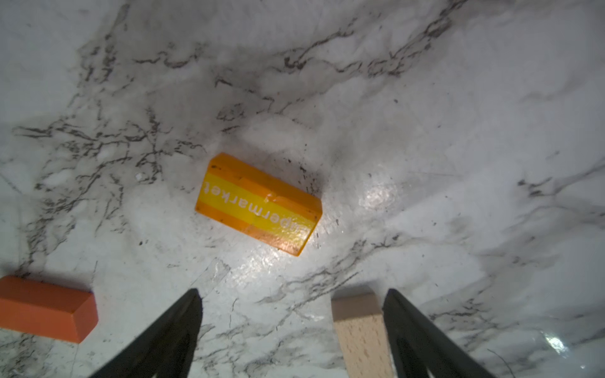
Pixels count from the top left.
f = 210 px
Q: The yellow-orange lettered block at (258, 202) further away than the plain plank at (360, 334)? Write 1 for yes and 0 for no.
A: 0
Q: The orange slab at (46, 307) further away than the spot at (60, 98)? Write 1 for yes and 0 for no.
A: 1
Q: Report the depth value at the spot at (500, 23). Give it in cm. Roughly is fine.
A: About 8 centimetres
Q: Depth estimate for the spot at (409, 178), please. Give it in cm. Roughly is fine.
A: About 11 centimetres
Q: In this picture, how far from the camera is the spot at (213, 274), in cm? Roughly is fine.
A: About 14 centimetres
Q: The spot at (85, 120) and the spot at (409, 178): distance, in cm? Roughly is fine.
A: About 17 centimetres
